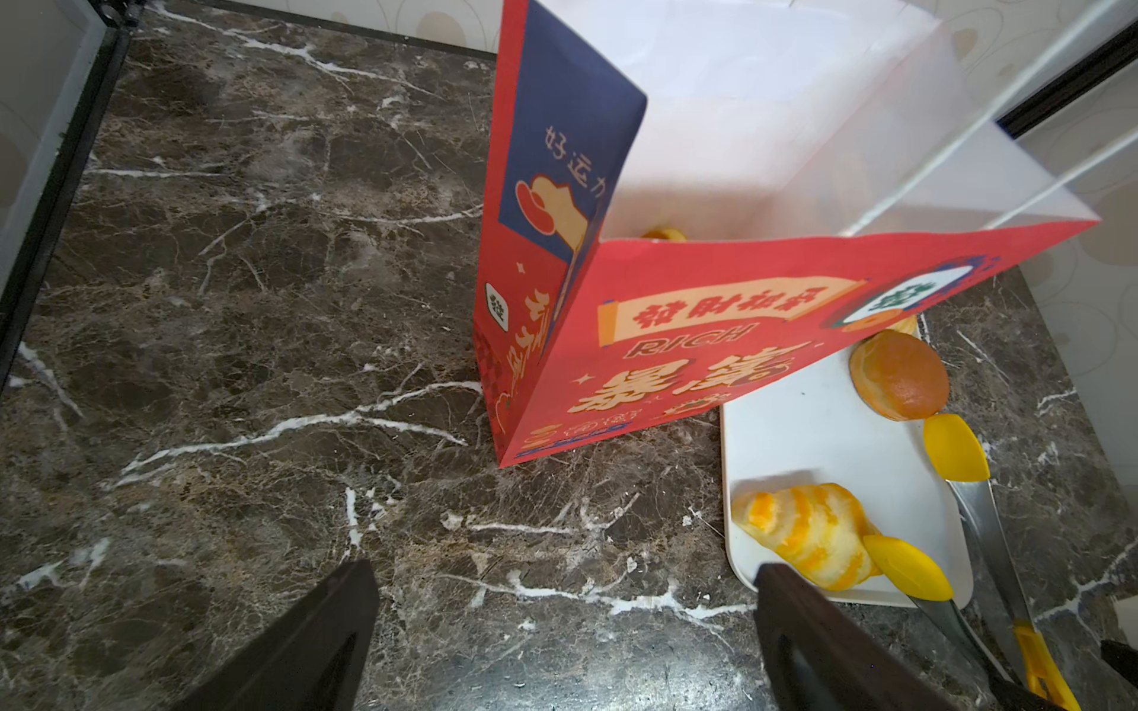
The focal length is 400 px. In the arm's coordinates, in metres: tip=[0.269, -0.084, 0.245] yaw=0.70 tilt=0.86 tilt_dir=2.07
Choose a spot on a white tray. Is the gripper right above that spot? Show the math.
White tray: pixel (804, 433)
Where the gripper would land: (496, 535)
Offset right in the picture ≈ 0.308 m
Offset up in the picture ≈ 0.087 m
Picture right, in the arm's axes = (cos(yaw), sin(yaw)) = (cos(0.70), sin(0.70)) = (0.765, 0.644)
Picture up, in the arm's axes = (-sin(yaw), cos(yaw)) = (-0.644, 0.765)
Move = offset right × picture right + offset up × picture up = 0.308 × (0.765, 0.644) + 0.087 × (-0.644, 0.765) = (0.180, 0.265) m
Target = tip + move = (0.269, -0.084) + (0.180, 0.265) = (0.449, 0.181) m
Distance to move = √(0.180² + 0.265²) = 0.320 m
Lined up (within 0.02 m)? 0.320 ≥ 0.02, so no
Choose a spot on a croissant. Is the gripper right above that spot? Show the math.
Croissant: pixel (812, 524)
Where the gripper would land: (496, 535)
Offset right in the picture ≈ 0.260 m
Offset up in the picture ≈ 0.006 m
Picture right, in the arm's axes = (cos(yaw), sin(yaw)) = (cos(0.70), sin(0.70)) = (0.765, 0.644)
Picture up, in the arm's axes = (-sin(yaw), cos(yaw)) = (-0.644, 0.765)
Move = offset right × picture right + offset up × picture up = 0.260 × (0.765, 0.644) + 0.006 × (-0.644, 0.765) = (0.195, 0.172) m
Target = tip + move = (0.269, -0.084) + (0.195, 0.172) = (0.464, 0.088) m
Distance to move = √(0.195² + 0.172²) = 0.260 m
Lined up (within 0.02 m)? 0.260 ≥ 0.02, so no
